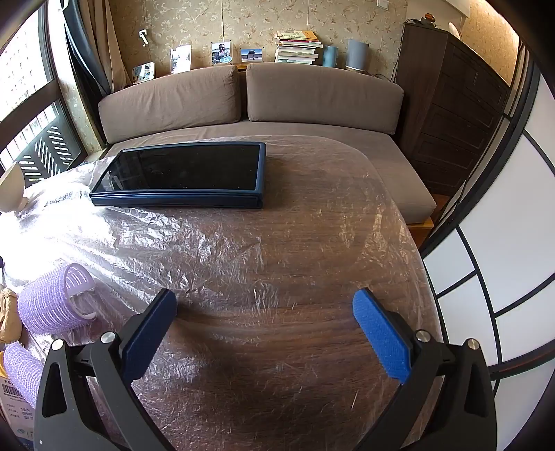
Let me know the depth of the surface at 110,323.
99 mm
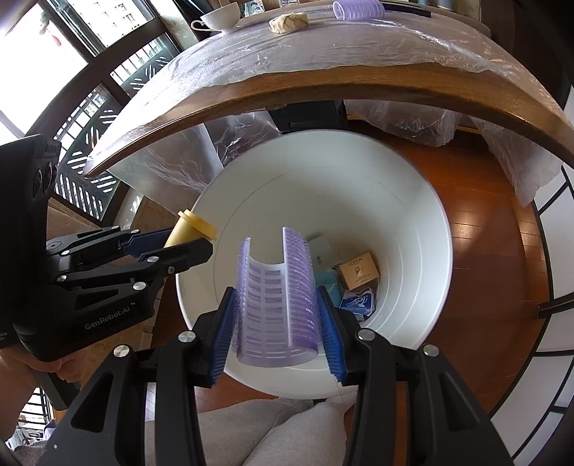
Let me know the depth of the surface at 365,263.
357 mm
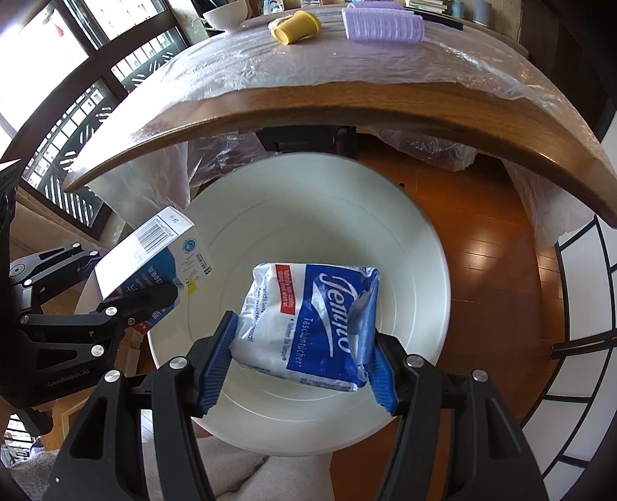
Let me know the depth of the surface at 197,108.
140 mm
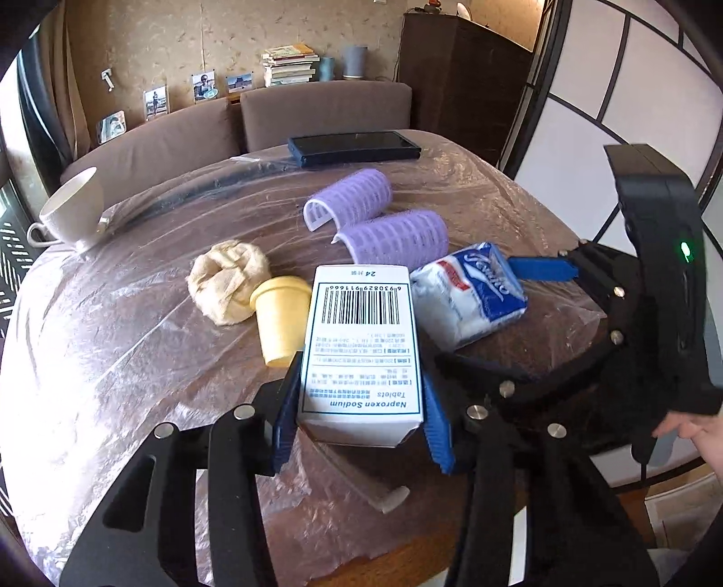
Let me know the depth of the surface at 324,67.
1117 mm
